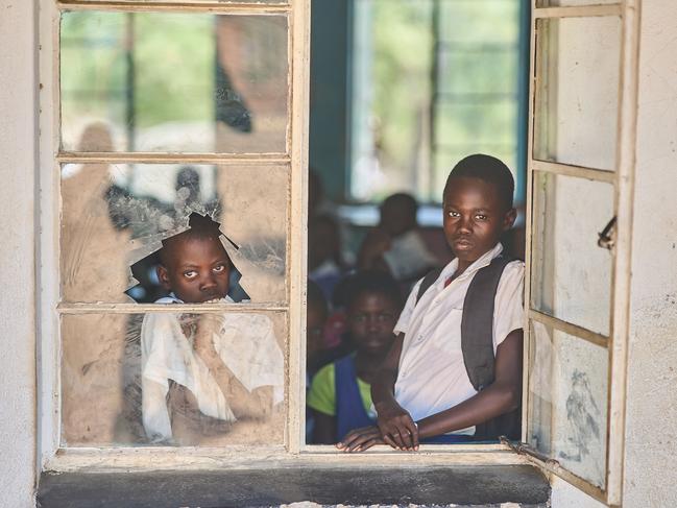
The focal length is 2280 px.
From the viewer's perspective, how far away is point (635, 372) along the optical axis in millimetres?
6332

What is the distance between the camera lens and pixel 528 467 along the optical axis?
22.1 ft

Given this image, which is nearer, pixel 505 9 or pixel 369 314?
pixel 369 314

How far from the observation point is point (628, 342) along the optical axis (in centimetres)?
597

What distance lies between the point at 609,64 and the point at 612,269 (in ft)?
1.92

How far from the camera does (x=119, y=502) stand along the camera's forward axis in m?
6.27

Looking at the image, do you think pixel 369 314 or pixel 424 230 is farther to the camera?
pixel 424 230

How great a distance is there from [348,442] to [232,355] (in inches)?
17.8

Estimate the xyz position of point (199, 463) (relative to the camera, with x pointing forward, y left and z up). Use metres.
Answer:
(6.53, 0.40, -0.60)

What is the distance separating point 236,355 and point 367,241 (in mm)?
6109

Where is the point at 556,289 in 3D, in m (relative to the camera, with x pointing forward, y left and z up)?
(6.44, -0.62, -0.10)

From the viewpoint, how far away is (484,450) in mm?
6723

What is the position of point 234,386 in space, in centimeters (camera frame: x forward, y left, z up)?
(646, 30, -38)

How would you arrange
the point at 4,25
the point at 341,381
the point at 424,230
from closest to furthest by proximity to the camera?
the point at 4,25 → the point at 341,381 → the point at 424,230

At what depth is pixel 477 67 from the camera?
16.2m

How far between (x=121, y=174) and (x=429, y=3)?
10.2 meters

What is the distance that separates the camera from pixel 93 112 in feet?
20.3

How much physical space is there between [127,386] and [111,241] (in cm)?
42

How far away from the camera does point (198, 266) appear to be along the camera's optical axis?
6.45 metres

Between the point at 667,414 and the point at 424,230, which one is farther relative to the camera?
the point at 424,230

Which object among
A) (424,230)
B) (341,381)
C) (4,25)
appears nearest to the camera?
(4,25)

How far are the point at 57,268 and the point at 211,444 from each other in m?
0.68

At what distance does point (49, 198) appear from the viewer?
20.5 feet
